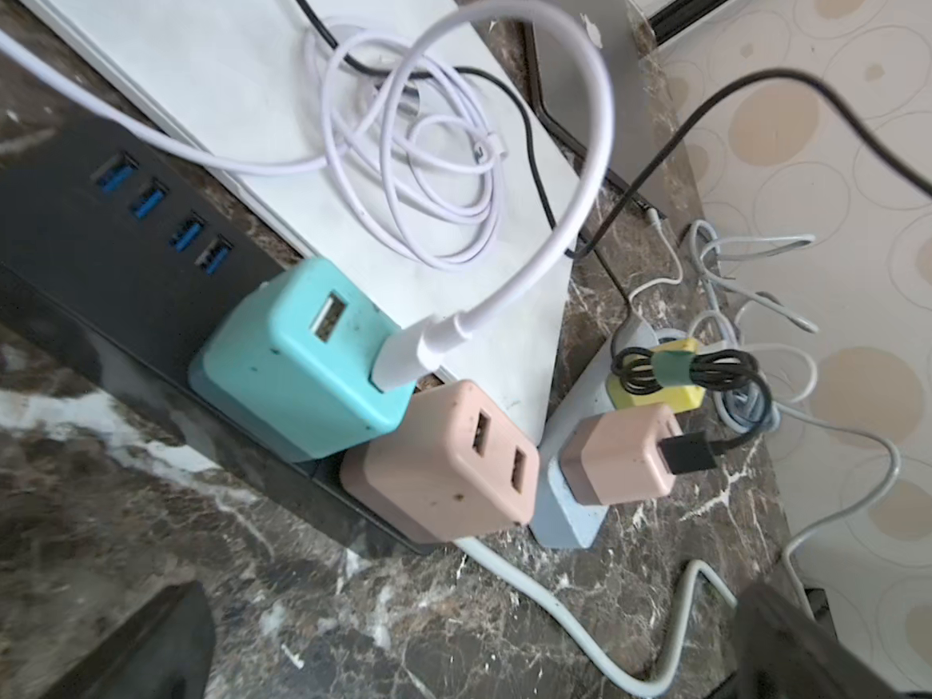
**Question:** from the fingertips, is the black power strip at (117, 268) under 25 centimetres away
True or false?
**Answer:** True

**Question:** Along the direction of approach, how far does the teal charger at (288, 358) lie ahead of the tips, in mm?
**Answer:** 38

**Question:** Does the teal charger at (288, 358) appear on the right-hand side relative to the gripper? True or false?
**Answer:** False

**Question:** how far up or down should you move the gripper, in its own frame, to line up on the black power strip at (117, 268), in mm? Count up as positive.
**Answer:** 35

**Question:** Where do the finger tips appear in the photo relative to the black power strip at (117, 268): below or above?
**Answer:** Below

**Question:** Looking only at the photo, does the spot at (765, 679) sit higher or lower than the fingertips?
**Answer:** Lower

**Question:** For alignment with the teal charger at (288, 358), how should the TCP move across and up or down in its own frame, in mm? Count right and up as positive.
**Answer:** -39, 26

